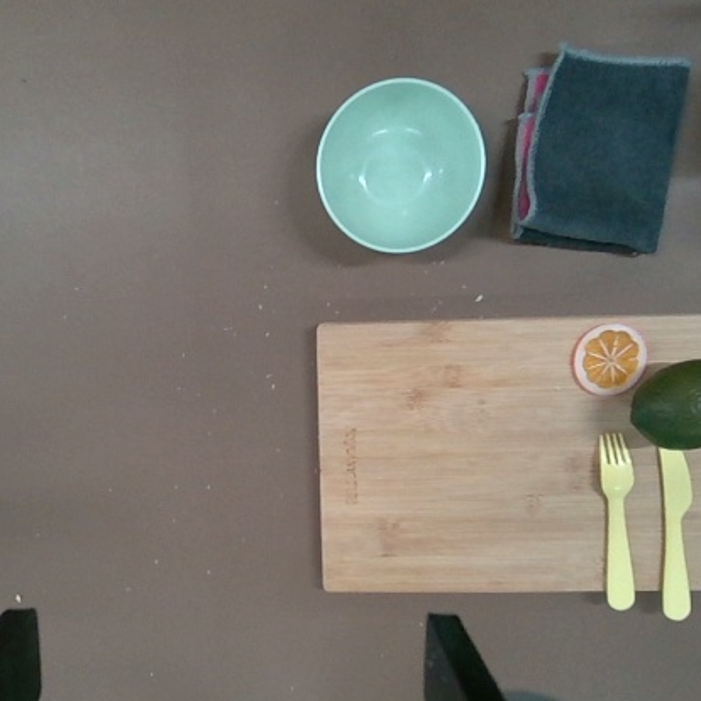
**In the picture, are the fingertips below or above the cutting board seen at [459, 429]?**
below

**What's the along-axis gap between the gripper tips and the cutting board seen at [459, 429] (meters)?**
0.378 m

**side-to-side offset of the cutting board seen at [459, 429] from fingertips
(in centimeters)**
16.2 cm to the right

